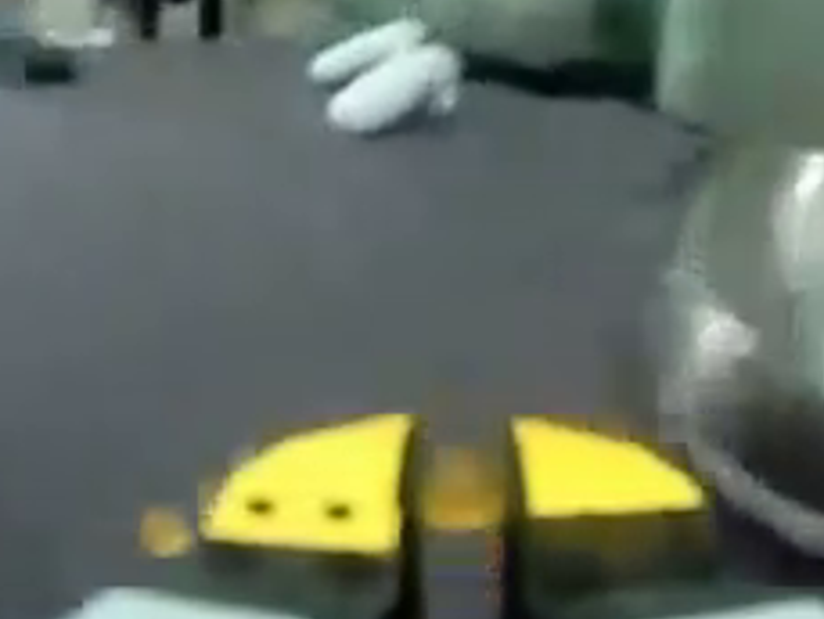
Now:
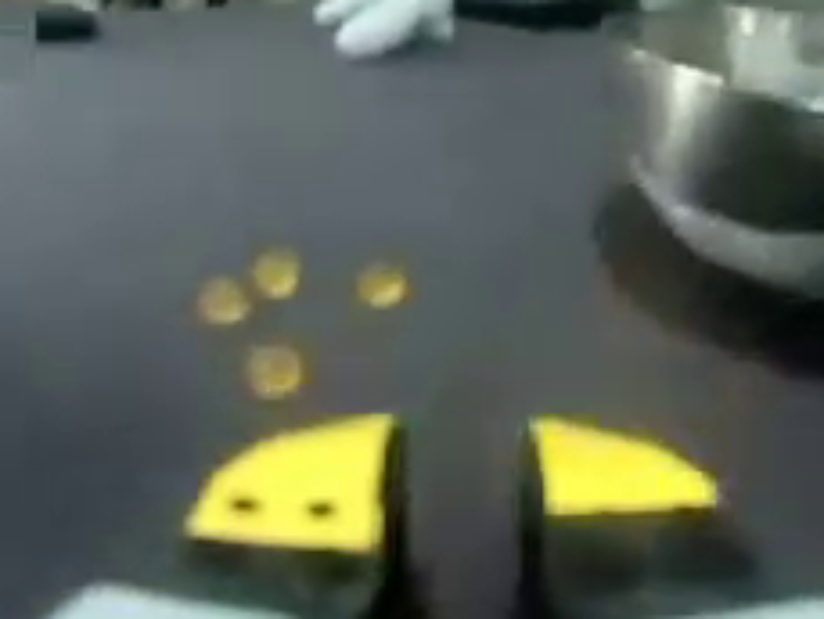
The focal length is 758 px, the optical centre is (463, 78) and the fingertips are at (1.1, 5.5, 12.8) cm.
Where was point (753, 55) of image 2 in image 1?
[809, 228]
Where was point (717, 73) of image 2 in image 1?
[764, 256]
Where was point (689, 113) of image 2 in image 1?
[723, 330]
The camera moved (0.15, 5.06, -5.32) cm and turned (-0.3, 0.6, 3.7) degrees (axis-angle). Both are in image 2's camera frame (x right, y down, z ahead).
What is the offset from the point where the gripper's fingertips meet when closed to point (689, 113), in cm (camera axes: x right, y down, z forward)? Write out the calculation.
Match in image 1: (723, 330)
Lens distortion: too large to triangulate
Estimated depth ≈ 21.9 cm
Right of the camera ≈ 6.7 cm
Down from the camera ≈ 1.0 cm
Offset = (right, down, depth) - fingertips = (6.7, 1.0, 21.9) - (1.1, 5.5, 12.8) = (5.6, -4.5, 9.1) cm
Between the fingers? no
